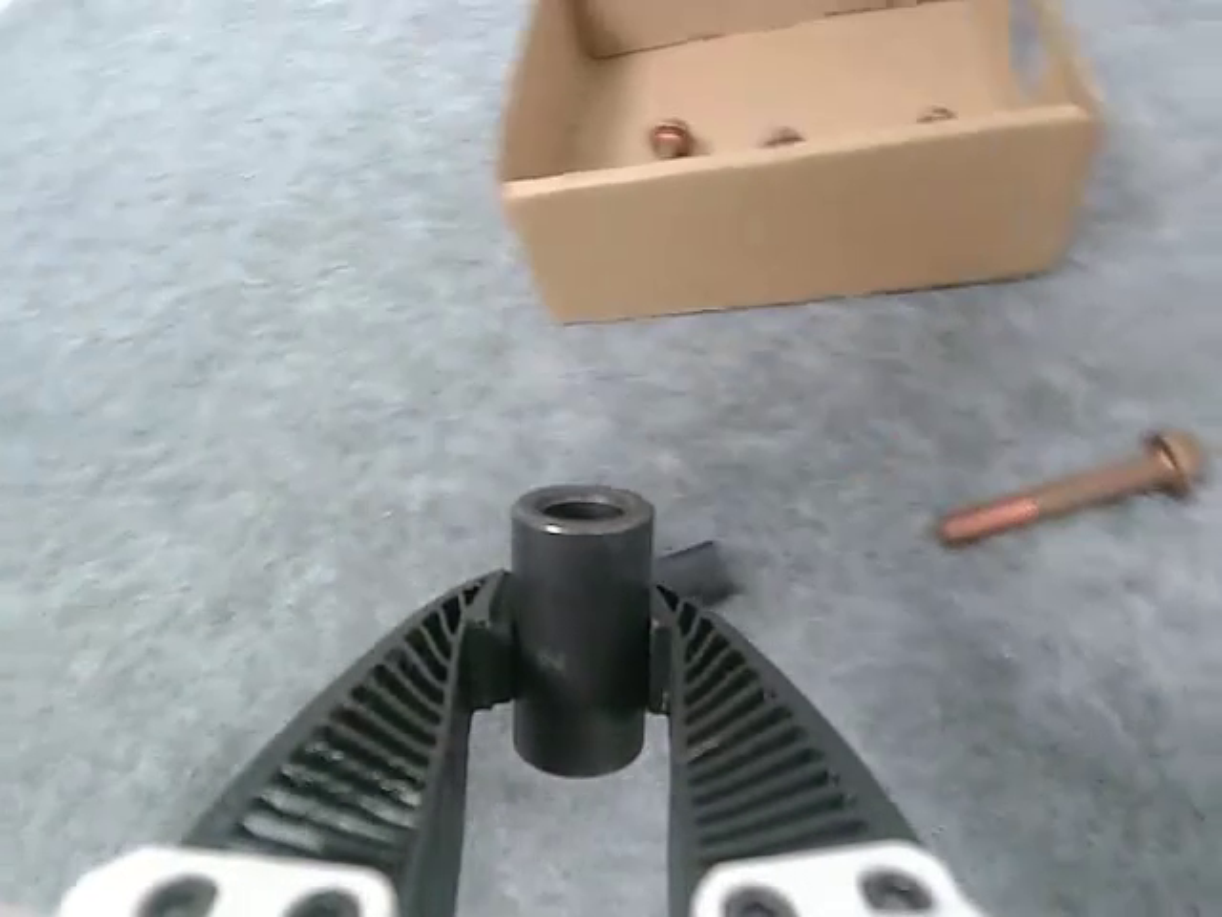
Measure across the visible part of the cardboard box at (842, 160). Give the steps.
Real span ≈ 19.7 cm
Edge pixels: (501, 160), (1089, 160)
Span in pixels = 1089 - 501 = 588 px
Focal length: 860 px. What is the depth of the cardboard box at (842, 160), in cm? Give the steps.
Distance = focal length * real span / span in pixels = 860 * 19.7 / 588 = 28.8 cm
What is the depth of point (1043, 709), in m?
0.233
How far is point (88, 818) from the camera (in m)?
0.270
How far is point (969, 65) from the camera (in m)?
0.379
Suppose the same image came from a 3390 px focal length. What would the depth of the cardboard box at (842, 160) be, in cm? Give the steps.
Distance = focal length * real span / span in pixels = 3390 * 19.7 / 588 = 113.6 cm
